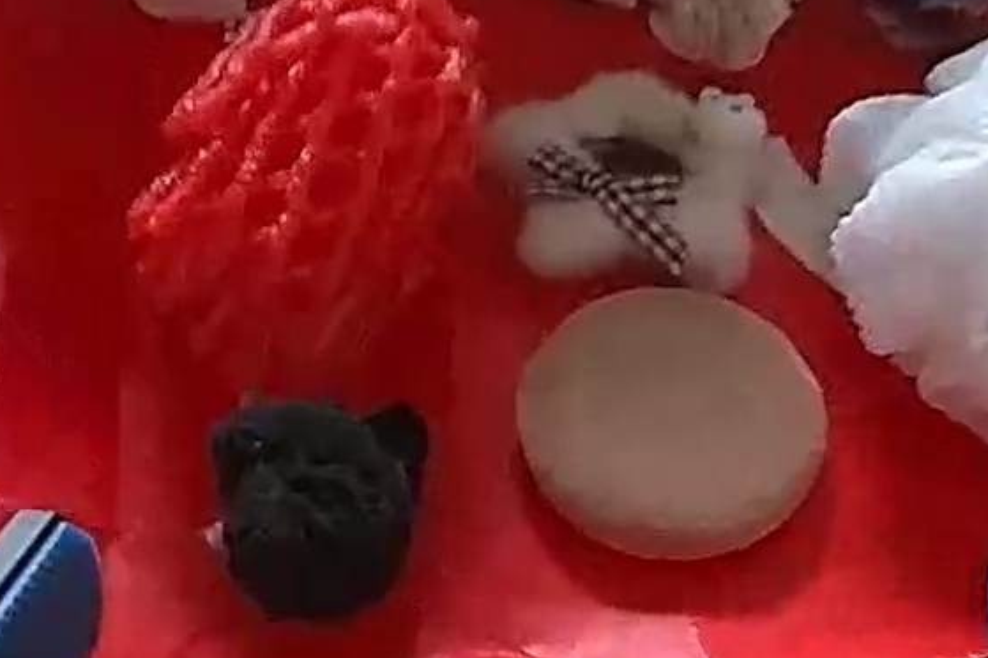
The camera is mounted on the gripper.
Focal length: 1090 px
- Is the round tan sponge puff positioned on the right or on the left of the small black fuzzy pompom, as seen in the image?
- right
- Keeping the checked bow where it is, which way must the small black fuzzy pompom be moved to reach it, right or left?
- right
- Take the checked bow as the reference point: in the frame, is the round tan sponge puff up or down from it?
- down
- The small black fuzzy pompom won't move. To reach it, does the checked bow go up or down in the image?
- down
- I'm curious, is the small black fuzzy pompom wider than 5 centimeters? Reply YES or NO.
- NO
